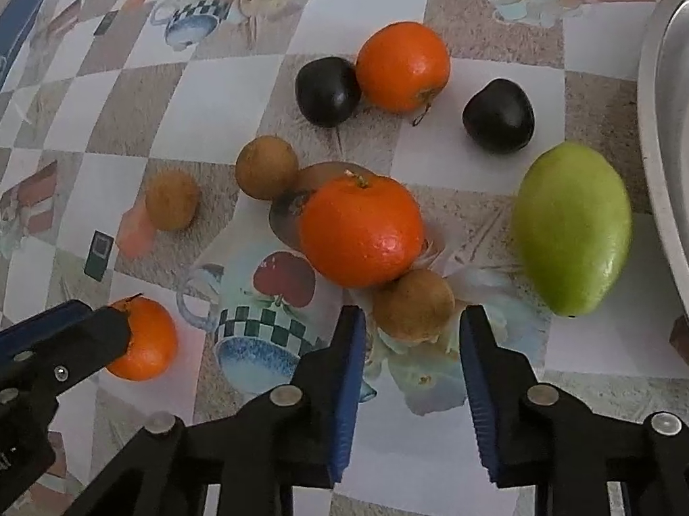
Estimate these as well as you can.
green mango (x, y) ... 572,236
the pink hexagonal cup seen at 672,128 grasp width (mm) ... Not in frame.
small brown fruit visible ... Yes.
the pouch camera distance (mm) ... Not in the image.
